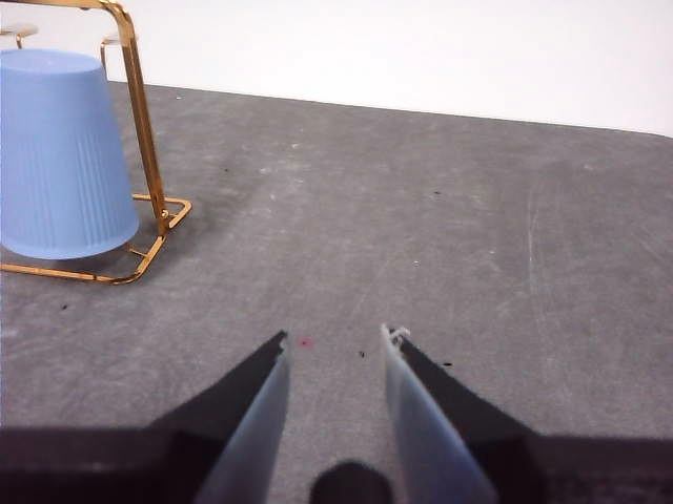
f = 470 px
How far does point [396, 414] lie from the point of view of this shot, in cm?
about 8.5 cm
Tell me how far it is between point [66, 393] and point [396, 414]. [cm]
about 23.6 cm
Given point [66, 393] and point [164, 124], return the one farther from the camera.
point [164, 124]
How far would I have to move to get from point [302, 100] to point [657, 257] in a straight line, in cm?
about 52.3 cm
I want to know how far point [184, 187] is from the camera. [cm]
about 46.2 cm
